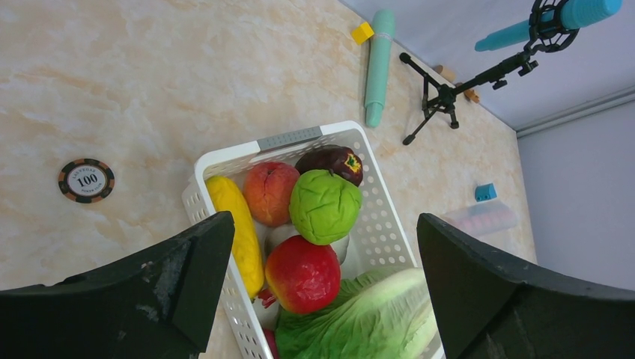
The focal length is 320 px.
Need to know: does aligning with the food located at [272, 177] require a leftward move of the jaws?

yes

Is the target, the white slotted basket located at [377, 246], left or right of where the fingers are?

right

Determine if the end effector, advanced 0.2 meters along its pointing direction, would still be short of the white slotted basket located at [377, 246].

no

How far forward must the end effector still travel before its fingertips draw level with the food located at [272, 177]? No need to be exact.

13 centimeters

